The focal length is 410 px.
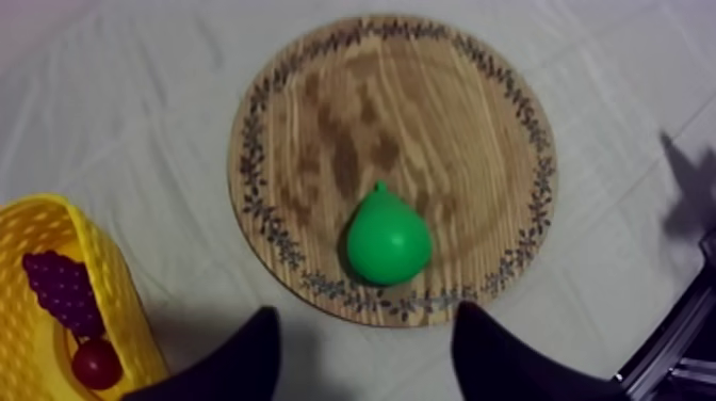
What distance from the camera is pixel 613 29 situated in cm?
44.4

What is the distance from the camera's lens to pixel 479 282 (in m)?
0.361

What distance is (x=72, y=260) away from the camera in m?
0.335

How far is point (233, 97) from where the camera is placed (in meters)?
0.420

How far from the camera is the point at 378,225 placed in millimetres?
331

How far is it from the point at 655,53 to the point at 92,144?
739 mm

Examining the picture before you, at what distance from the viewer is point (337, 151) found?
0.397m

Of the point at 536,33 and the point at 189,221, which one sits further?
the point at 536,33

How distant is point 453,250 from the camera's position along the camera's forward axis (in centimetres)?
37.2

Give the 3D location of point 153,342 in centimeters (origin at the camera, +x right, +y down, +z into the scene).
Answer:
(-18.3, 12.4, 32.5)

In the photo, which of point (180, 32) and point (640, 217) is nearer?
point (640, 217)

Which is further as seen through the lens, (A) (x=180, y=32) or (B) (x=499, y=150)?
(A) (x=180, y=32)

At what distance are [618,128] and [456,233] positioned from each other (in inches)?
9.77

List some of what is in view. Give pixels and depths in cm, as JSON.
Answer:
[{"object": "small red fruit", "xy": [96, 364], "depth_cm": 30.8}, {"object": "board", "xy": [448, 118], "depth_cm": 40.2}, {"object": "basket", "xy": [108, 288], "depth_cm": 26.2}, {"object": "pear", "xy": [387, 240], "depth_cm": 32.6}]

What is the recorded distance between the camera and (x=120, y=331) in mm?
252

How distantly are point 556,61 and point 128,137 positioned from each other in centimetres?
50.1

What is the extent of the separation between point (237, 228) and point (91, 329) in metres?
0.179

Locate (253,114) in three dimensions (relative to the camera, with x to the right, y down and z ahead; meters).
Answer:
(-0.106, -0.091, 0.402)
